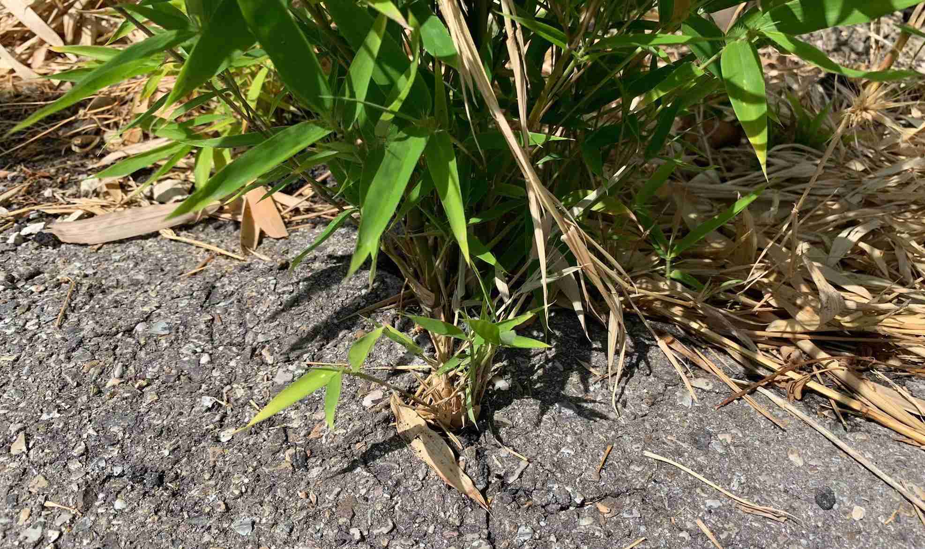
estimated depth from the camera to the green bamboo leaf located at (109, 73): 66.2 centimetres
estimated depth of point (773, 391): 89.7 centimetres
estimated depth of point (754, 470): 82.4 centimetres
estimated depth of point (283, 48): 63.9 centimetres
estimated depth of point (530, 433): 85.0 centimetres
